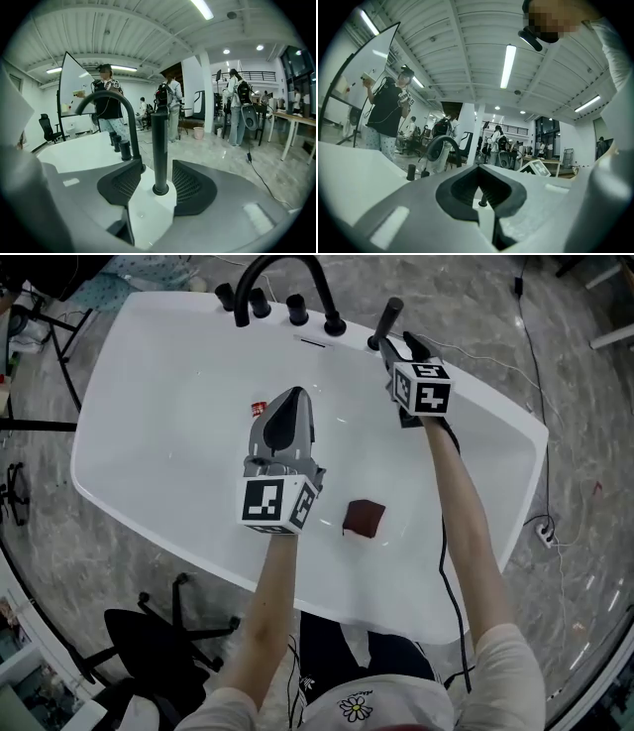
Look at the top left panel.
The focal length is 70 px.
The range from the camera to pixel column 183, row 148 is 53 inches.
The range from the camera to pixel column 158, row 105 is 56 inches.
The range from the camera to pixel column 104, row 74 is 32 inches.
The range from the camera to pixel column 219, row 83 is 197 inches.
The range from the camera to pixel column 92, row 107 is 53 inches.
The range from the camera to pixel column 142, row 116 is 107 inches.
